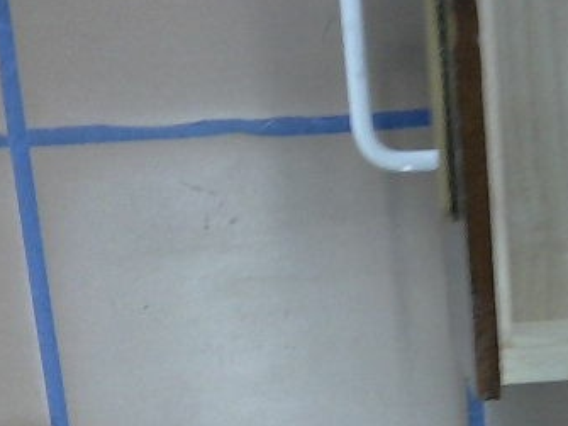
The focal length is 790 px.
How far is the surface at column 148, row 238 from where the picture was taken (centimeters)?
Approx. 45.1 centimeters.
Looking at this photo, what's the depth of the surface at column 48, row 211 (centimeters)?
Approx. 45.1 centimeters.
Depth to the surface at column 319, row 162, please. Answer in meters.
Approx. 0.444 meters.
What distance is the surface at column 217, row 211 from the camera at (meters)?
Approx. 0.448 meters.
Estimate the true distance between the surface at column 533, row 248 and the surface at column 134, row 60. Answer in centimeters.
Approx. 24.0 centimeters.
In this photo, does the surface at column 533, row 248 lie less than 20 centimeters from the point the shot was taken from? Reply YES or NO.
NO.
